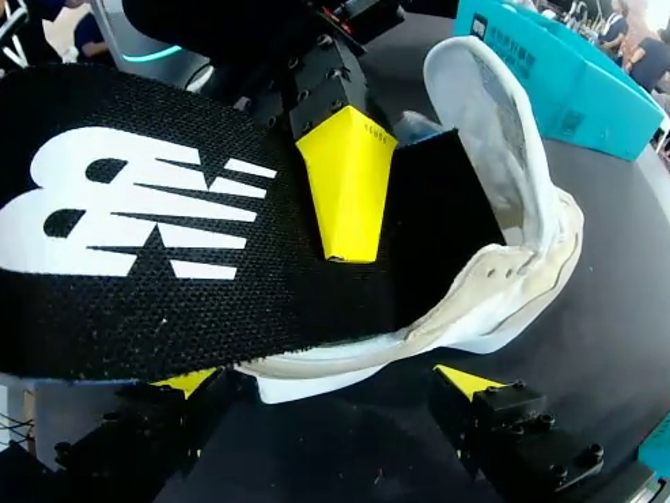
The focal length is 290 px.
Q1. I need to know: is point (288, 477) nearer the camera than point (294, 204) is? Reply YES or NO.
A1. NO.

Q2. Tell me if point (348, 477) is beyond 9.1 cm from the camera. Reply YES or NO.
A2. YES.

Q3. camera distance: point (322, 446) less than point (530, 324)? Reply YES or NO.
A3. YES.

